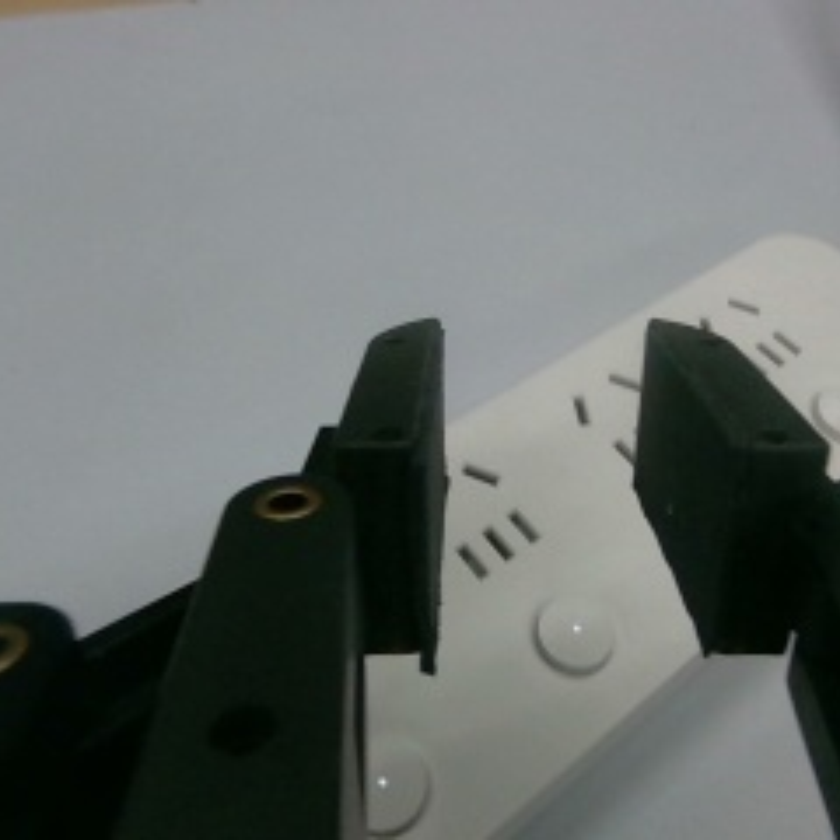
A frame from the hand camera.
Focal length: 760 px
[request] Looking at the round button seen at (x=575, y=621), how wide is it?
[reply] Approximately 0.6 in.
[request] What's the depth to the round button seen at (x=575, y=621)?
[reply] Approximately 5.6 in.
